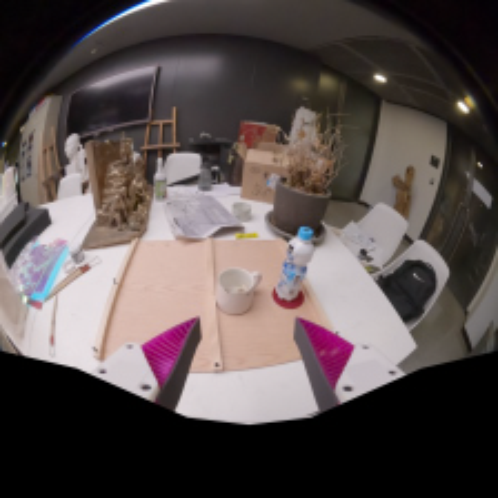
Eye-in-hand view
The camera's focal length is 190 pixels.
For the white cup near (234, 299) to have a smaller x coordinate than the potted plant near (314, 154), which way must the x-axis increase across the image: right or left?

Right.

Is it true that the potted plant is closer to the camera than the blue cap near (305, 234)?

No.

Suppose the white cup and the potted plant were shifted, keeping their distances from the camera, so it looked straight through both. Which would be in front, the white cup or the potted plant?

The white cup.

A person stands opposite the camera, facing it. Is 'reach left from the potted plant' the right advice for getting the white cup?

No.

